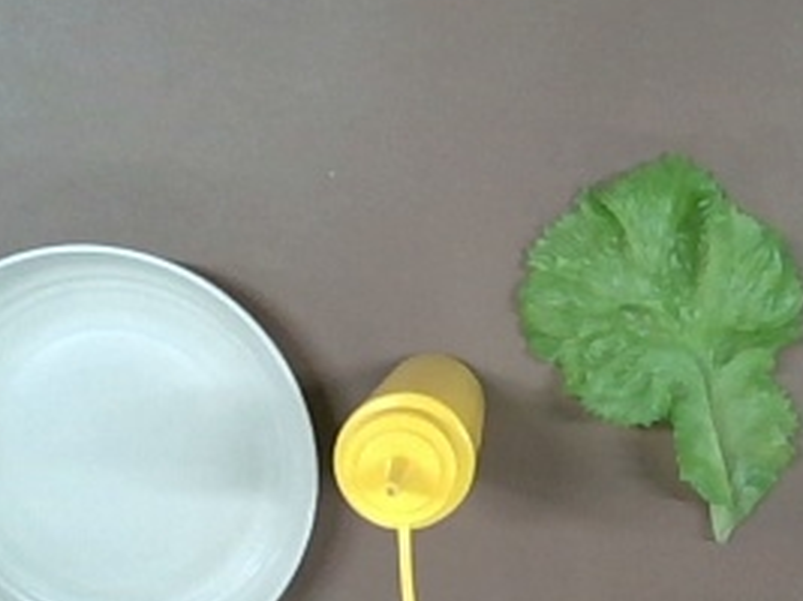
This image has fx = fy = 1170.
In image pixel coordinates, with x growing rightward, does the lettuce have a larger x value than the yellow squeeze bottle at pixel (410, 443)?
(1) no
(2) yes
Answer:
2
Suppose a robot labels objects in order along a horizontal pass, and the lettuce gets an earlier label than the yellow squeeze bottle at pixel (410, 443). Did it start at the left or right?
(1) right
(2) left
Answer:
1
